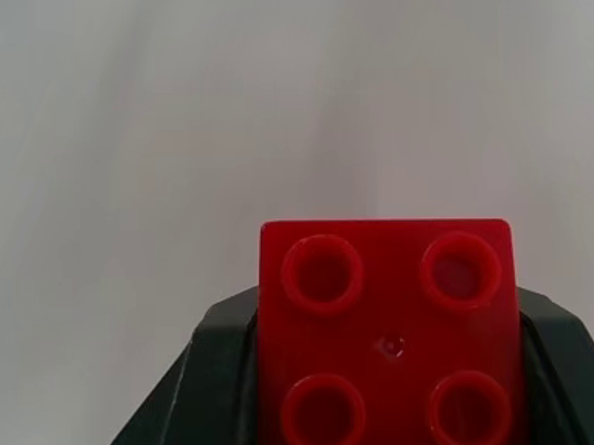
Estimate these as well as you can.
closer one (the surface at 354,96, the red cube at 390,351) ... The red cube at 390,351
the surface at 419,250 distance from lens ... 74 millimetres
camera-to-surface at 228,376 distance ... 69 millimetres
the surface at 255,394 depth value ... 73 millimetres
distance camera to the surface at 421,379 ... 71 millimetres
